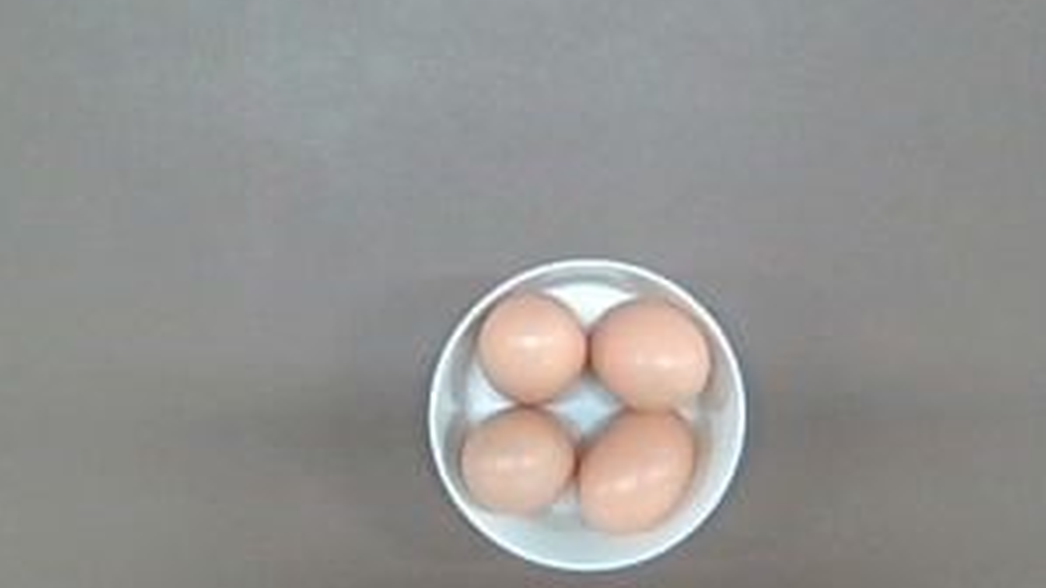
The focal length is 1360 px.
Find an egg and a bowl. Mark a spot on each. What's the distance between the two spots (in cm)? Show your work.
Egg: at (638, 470), depth: about 51.8 cm
Bowl: at (561, 540), depth: about 53.2 cm
Offset in the image plane: about 4.0 cm
Depth offset = 53.2 - 51.8 = 1.4 cm
Straight-line distance = sqrt(offset in the image plane^2 + depth offset^2) = sqrt(4.0^2 + 1.4^2) = 4.2 cm
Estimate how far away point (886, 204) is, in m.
0.553
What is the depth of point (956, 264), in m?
0.558
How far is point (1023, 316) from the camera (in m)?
0.563
